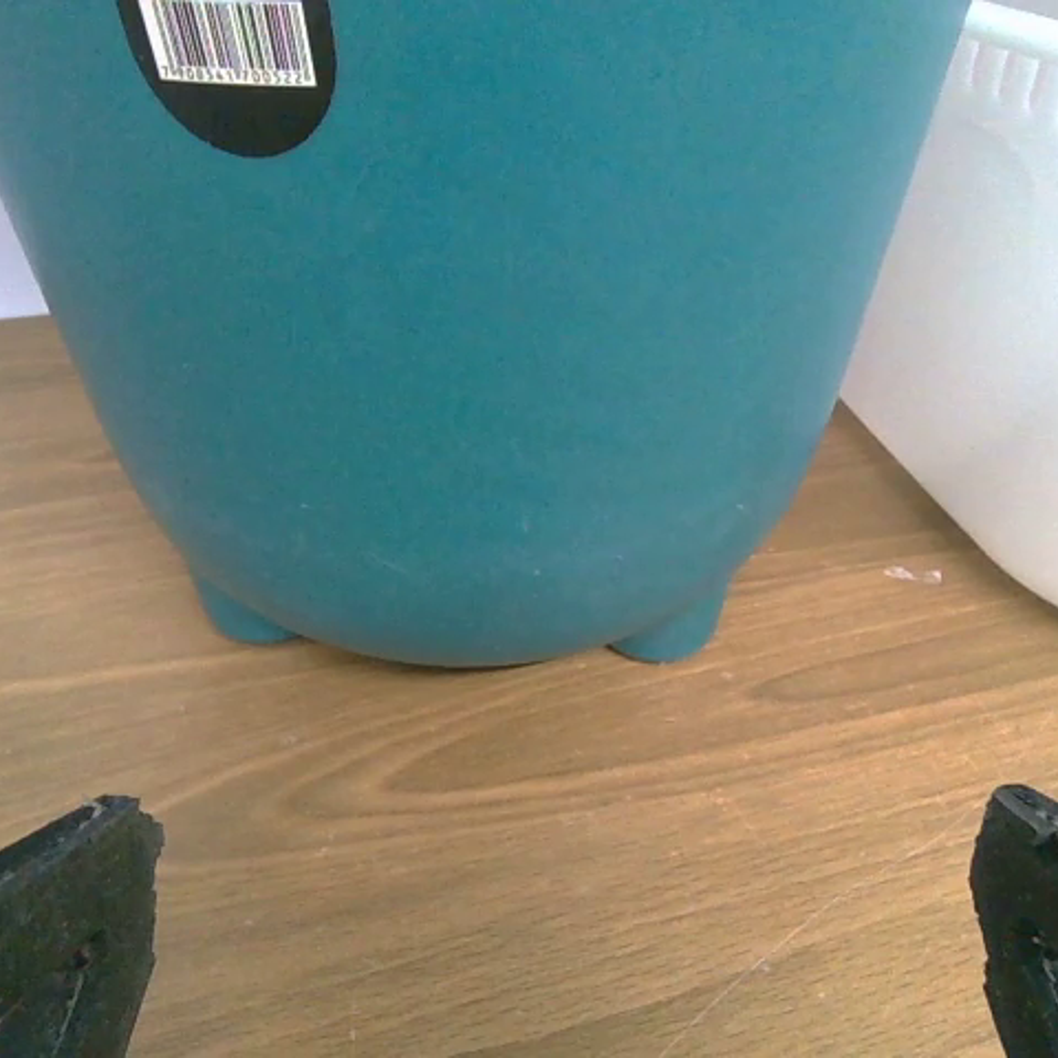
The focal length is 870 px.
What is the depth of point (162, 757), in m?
0.211
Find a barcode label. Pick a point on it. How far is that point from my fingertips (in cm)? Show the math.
Where the fingertips would meet: pixel (563, 848), depth ~ 9.5 cm
Barcode label: pixel (234, 54), depth ~ 11.3 cm
Forward = object depth - fingertip depth = 11.3 - 9.5 = 1.8 cm
Right of the fingertips ~ -4.3 cm
Down from the fingertips ~ -9.8 cm
Distance = sqrt(forward**2 + right**2 + down**2) = sqrt(1.8**2 + (-4.3)**2 + (-9.8)**2) = 10.9 cm
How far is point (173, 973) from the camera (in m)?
0.172
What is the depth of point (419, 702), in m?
0.226
